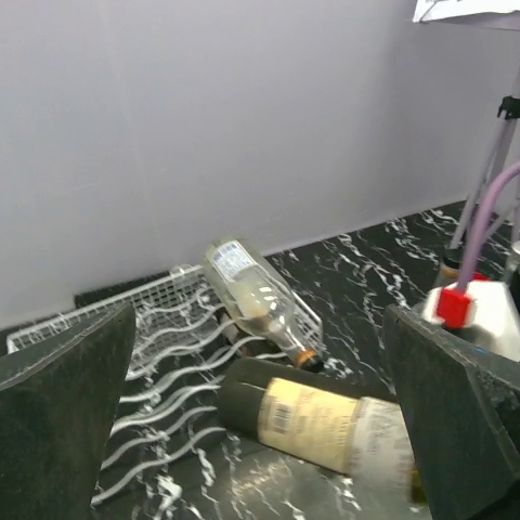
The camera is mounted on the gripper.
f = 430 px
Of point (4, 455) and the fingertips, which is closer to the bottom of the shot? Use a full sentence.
Point (4, 455) is nearer the bottom of the shot than the fingertips.
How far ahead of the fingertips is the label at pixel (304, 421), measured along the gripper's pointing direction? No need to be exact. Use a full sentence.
The forward offset of the label at pixel (304, 421) from the gripper's fingertips along the gripper's axis is 0.04 meters.
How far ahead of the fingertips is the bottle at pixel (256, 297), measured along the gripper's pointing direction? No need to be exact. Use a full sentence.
The forward offset of the bottle at pixel (256, 297) from the gripper's fingertips along the gripper's axis is 0.25 meters.
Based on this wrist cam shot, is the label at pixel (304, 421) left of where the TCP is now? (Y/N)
N
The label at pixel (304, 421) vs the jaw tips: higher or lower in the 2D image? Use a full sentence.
The label at pixel (304, 421) is lower in the 2D image.
